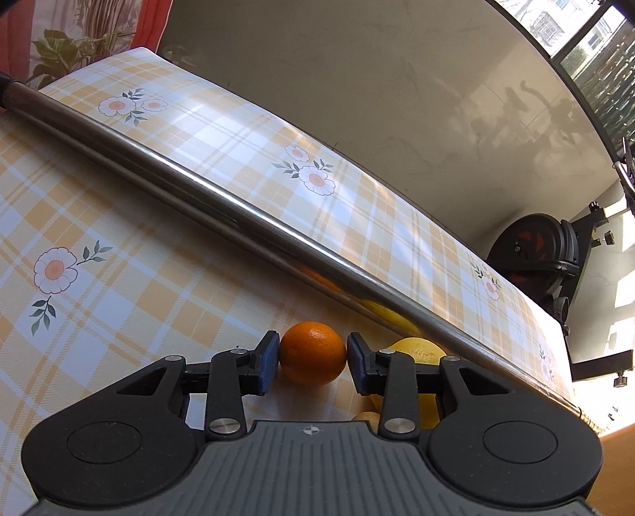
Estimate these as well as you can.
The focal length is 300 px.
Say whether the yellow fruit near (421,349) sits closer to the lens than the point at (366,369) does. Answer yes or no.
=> no
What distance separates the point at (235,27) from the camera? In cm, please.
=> 93.9
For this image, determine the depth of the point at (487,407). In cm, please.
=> 6.1
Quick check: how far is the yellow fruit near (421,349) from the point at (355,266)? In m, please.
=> 0.070
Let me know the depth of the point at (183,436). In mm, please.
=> 54
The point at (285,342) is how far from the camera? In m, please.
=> 0.138
